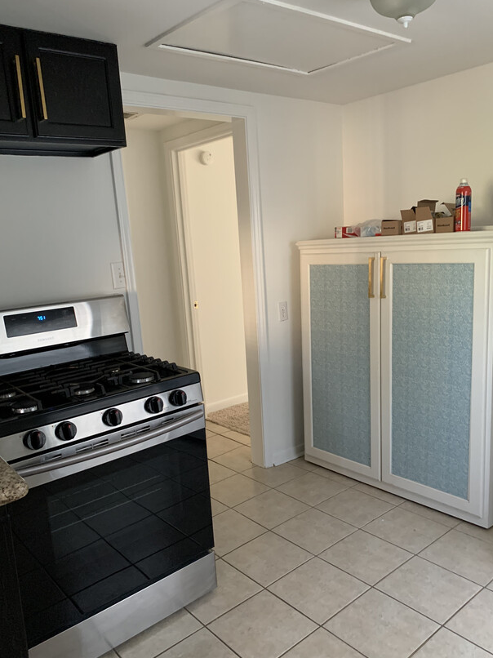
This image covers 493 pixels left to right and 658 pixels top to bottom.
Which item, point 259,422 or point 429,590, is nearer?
point 429,590

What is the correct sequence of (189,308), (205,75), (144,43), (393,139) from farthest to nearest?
(189,308) → (393,139) → (205,75) → (144,43)

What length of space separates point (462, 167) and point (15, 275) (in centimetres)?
230

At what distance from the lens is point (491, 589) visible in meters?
2.17

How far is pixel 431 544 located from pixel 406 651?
2.22ft

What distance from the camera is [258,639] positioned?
1972mm

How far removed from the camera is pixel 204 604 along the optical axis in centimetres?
217

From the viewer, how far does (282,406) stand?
3.38 metres

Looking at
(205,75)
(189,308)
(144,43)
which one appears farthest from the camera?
(189,308)

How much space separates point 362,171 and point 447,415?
1.62 metres

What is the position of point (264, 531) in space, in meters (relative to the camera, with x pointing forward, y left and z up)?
(2.67, -0.09, -1.00)

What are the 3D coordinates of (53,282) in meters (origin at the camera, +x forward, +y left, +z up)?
(2.39, 0.86, 0.21)

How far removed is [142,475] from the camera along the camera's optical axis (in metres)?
1.94

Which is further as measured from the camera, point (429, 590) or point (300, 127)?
point (300, 127)

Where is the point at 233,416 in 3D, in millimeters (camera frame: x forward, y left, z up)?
(4323, 102, -702)

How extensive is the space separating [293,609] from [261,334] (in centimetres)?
152

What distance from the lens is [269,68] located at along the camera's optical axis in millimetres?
2513

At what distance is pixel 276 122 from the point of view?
3106mm

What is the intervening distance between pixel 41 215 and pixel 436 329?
74.1 inches

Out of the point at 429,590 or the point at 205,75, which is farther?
the point at 205,75

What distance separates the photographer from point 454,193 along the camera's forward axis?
2955mm

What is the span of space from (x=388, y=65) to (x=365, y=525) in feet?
7.35

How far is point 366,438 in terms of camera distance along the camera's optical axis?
301 cm
